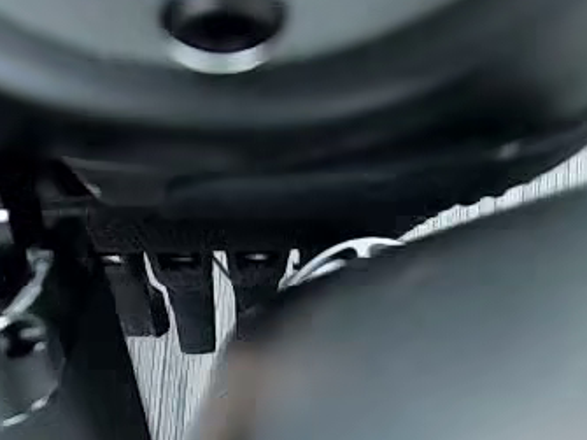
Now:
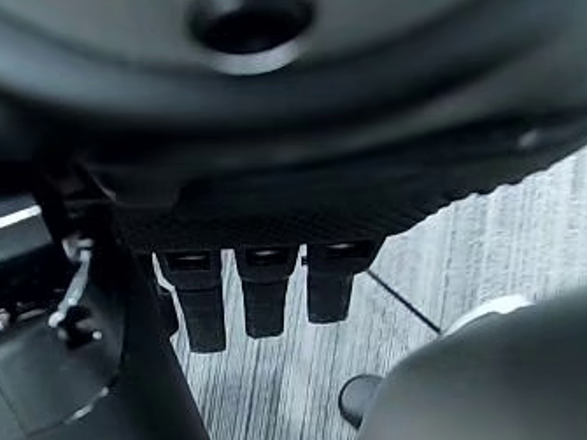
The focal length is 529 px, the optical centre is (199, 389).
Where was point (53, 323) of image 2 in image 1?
moved
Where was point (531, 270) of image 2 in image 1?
hidden
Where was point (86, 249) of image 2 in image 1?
on the gripper
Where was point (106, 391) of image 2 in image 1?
moved
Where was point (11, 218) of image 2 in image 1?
moved
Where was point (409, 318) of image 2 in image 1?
hidden
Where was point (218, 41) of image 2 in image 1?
on the gripper
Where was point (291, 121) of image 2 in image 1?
on the gripper
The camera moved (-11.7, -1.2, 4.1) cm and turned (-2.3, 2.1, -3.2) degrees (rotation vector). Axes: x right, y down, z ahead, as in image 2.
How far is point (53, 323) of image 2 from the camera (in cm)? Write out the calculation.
Same point in image 1: it moved, so can't triangulate
Depth ≈ 5.9 cm
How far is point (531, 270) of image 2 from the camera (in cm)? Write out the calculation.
Same point in image 1: hidden, so can't triangulate
Depth ≈ 52.3 cm
